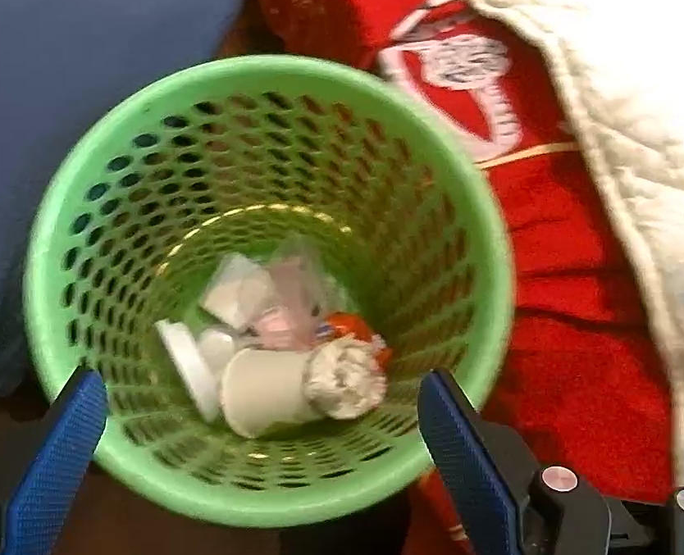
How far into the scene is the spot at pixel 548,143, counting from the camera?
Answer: 29.1 cm
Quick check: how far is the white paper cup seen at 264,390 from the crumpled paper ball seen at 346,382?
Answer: 7.5 cm
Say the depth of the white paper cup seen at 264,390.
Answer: 38.5 cm
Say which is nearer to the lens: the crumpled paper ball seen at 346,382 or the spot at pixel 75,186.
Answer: The spot at pixel 75,186
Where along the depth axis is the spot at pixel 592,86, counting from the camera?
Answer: 25.2 cm
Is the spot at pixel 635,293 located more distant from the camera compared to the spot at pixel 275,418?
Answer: Nope
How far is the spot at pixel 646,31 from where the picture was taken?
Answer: 27.0 cm
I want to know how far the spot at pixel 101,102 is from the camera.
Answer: 30.7 cm
